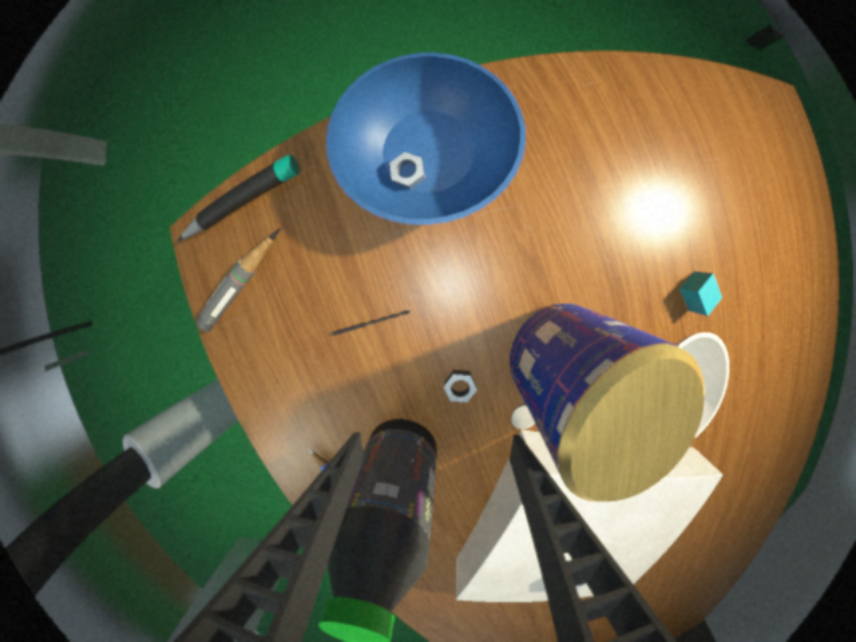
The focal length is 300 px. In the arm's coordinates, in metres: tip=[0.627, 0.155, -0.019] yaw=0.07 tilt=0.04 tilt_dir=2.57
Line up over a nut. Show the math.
Nut: pixel (459, 393)
Going straight down, the gripper lands at: (441, 383)
Error right in the picture ≈ 0.013 m
Error up in the picture ≈ -0.005 m
Picture right, in the arm's axes = (cos(yaw), sin(yaw)) = (cos(0.07), sin(0.07)) = (0.998, 0.070)
Picture up, in the arm's axes = (-sin(yaw), cos(yaw)) = (-0.070, 0.998)
Move = error right · picture right + error up · picture up = 0.013 · (0.998, 0.070) + (-0.005) · (-0.070, 0.998) = (0.013, -0.004) m
Target = tip + move = (0.627, 0.155) + (0.013, -0.004) = (0.640, 0.151) m
Distance to move = √(0.013² + (-0.004)²) = 0.014 m
Lined up already (within 0.02 m)? 0.014 < 0.02, so yes
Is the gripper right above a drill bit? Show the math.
Drill bit: pixel (369, 323)
Going straight down, the gripper lands at: (441, 383)
Error right in the picture ≈ -0.048 m
Error up in the picture ≈ 0.043 m
Picture right, in the arm's axes = (cos(yaw), sin(yaw)) = (cos(0.07), sin(0.07)) = (0.998, 0.070)
Picture up, in the arm's axes = (-sin(yaw), cos(yaw)) = (-0.070, 0.998)
Move = error right · picture right + error up · picture up = -0.048 · (0.998, 0.070) + 0.043 · (-0.070, 0.998) = (-0.051, 0.040) m
Target = tip + move = (0.627, 0.155) + (-0.051, 0.040) = (0.576, 0.195) m
Distance to move = √((-0.051)² + 0.040²) = 0.065 m
Lined up (within 0.02 m)? 0.065 ≥ 0.02, so no
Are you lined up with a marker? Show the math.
Marker: pixel (233, 284)
Going straight down, the gripper lands at: (441, 383)
Error right in the picture ≈ -0.151 m
Error up in the picture ≈ 0.073 m
Picture right, in the arm's axes = (cos(yaw), sin(yaw)) = (cos(0.07), sin(0.07)) = (0.998, 0.070)
Picture up, in the arm's axes = (-sin(yaw), cos(yaw)) = (-0.070, 0.998)
Move = error right · picture right + error up · picture up = -0.151 · (0.998, 0.070) + 0.073 · (-0.070, 0.998) = (-0.156, 0.062) m
Target = tip + move = (0.627, 0.155) + (-0.156, 0.062) = (0.471, 0.217) m
Distance to move = √((-0.156)² + 0.062²) = 0.168 m
Lined up (within 0.02 m)? 0.168 ≥ 0.02, so no
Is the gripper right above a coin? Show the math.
Coin: pixel (522, 417)
Going straight down, the gripper lands at: (441, 383)
Error right in the picture ≈ 0.060 m
Error up in the picture ≈ -0.026 m
Picture right, in the arm's axes = (cos(yaw), sin(yaw)) = (cos(0.07), sin(0.07)) = (0.998, 0.070)
Picture up, in the arm's axes = (-sin(yaw), cos(yaw)) = (-0.070, 0.998)
Move = error right · picture right + error up · picture up = 0.060 · (0.998, 0.070) + (-0.026) · (-0.070, 0.998) = (0.062, -0.022) m
Target = tip + move = (0.627, 0.155) + (0.062, -0.022) = (0.689, 0.133) m
Distance to move = √(0.062² + (-0.022)²) = 0.066 m
Lined up (within 0.02 m)? 0.066 ≥ 0.02, so no
